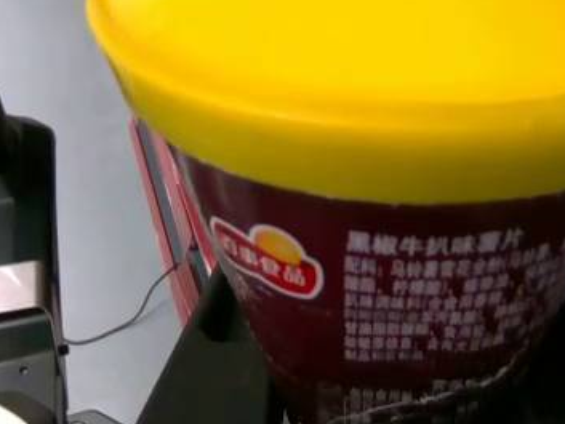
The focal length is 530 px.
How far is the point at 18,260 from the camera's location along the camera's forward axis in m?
0.49

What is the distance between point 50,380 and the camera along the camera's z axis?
1.472 ft

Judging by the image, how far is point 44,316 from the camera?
1.517ft

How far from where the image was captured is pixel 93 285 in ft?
4.83

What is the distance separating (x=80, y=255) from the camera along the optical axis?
1532 mm

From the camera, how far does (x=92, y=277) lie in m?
1.49

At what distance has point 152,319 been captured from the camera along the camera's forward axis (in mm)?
1411

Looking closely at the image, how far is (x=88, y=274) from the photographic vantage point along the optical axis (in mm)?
1495

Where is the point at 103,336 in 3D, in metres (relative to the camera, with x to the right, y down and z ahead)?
(-0.457, 0.321, 1.388)

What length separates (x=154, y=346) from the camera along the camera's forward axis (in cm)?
136.2
